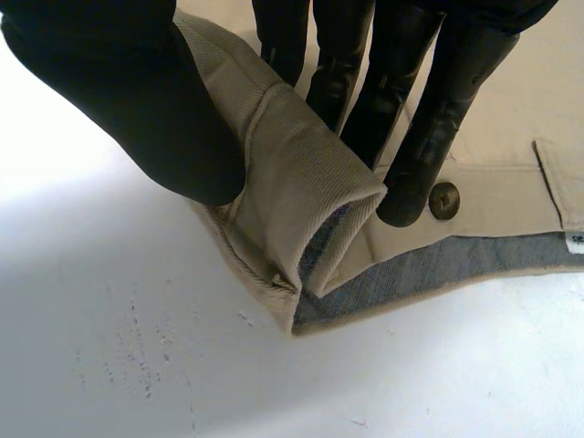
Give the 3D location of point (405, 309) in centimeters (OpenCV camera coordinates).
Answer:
(5.4, 4.3, 16.6)

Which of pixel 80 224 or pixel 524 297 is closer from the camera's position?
pixel 80 224

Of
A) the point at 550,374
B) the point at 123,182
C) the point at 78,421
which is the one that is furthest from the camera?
the point at 550,374

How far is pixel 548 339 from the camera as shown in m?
0.19

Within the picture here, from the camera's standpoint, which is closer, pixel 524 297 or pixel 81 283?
pixel 81 283

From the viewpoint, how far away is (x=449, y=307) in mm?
174

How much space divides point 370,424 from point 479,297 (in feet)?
0.28

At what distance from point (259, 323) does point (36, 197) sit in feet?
0.33

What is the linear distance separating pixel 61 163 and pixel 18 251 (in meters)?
0.04

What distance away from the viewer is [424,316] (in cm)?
16.8

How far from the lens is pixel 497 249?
18.9 cm

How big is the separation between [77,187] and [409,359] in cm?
15.8

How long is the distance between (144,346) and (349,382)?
83 millimetres

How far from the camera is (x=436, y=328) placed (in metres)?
0.17

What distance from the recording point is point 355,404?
0.15 meters

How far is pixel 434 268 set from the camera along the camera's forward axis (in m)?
0.17

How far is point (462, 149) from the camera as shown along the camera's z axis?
0.632ft

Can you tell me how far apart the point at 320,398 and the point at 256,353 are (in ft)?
0.10

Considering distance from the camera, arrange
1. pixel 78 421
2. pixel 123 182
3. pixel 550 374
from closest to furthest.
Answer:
1. pixel 78 421
2. pixel 123 182
3. pixel 550 374

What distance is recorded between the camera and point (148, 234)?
144 mm

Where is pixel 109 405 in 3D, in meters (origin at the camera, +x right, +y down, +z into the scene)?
(-0.063, 0.067, 0.126)

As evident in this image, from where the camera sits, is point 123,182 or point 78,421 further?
point 123,182

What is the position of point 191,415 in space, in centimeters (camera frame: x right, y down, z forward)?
(-3.6, 7.3, 13.1)
